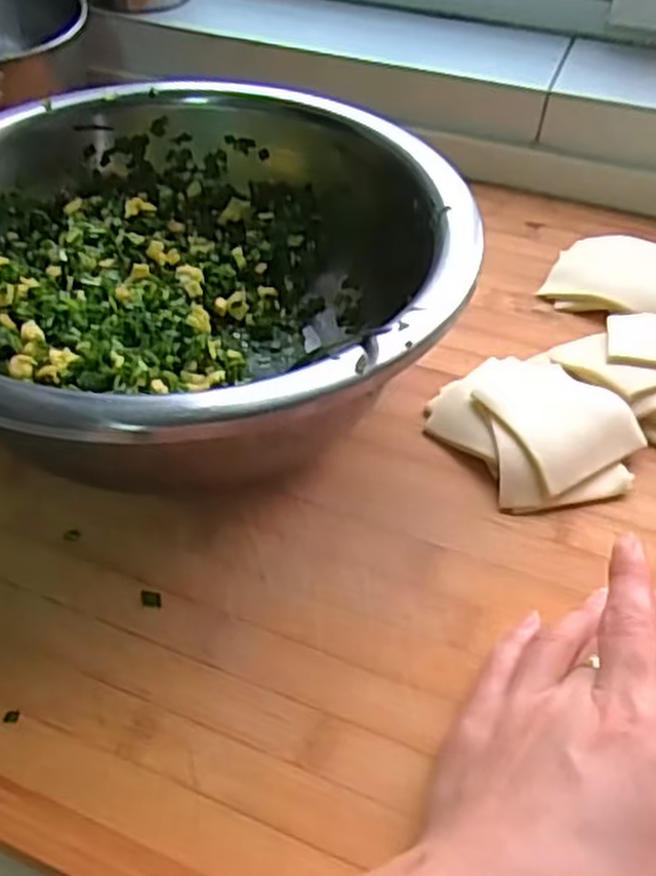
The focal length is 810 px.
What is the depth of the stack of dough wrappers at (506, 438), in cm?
37.7
